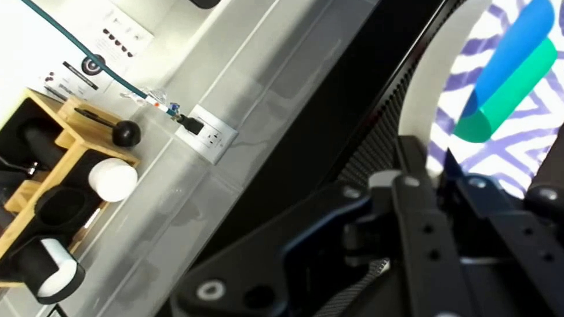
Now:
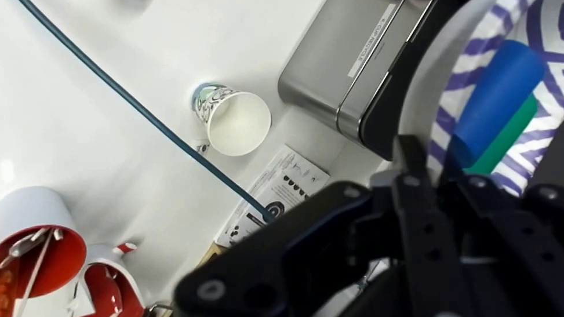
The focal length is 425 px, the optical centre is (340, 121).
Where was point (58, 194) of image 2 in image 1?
out of view
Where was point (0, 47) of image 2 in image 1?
out of view
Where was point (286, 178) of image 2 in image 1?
[105, 31]
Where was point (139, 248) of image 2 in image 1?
out of view
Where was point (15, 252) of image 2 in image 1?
out of view
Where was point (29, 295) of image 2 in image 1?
out of view
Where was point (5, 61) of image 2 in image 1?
out of view
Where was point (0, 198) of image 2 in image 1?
out of view
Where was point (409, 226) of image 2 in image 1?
on the gripper
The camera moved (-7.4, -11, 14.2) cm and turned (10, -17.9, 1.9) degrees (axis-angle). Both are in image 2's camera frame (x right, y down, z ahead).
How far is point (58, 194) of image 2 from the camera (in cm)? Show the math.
In image 1: out of view, so can't triangulate
Depth ≈ 55.3 cm
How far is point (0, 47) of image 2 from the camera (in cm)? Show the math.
In image 1: out of view, so can't triangulate
Depth ≈ 46.8 cm
